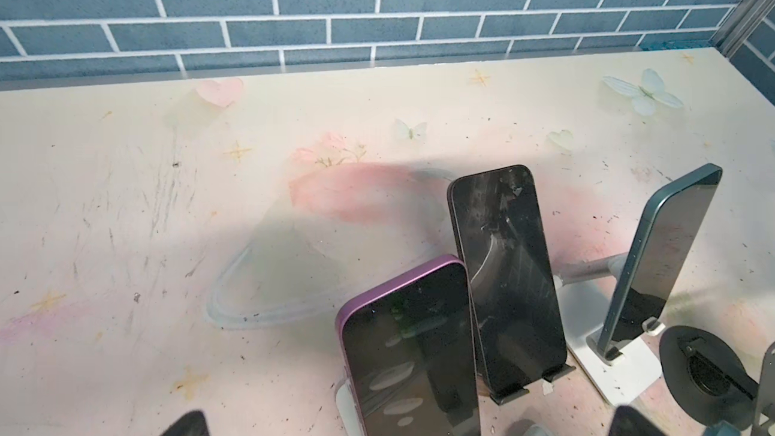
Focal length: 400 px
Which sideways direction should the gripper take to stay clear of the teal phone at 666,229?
left

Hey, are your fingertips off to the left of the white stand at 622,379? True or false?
true

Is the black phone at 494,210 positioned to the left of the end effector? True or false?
false

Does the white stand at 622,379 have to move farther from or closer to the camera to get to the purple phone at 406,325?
closer

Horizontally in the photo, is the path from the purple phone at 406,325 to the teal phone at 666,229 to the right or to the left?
right

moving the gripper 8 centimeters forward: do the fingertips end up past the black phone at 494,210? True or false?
false

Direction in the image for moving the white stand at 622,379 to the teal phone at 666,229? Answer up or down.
up

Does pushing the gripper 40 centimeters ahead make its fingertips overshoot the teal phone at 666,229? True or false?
true

